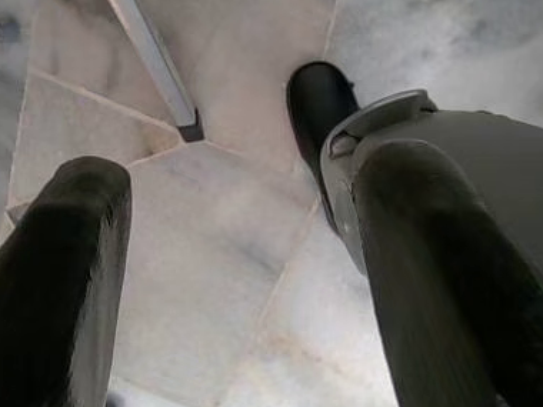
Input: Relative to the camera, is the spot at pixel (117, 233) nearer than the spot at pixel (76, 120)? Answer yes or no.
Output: yes
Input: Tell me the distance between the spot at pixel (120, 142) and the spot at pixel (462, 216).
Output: 23.0 in
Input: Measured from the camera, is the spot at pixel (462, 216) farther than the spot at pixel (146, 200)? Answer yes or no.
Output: no
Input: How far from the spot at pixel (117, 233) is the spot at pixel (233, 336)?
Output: 23.8 in
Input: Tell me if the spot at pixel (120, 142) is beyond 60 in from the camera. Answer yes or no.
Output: no
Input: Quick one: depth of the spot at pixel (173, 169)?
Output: 24.9 in
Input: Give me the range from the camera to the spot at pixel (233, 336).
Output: 26.7 in
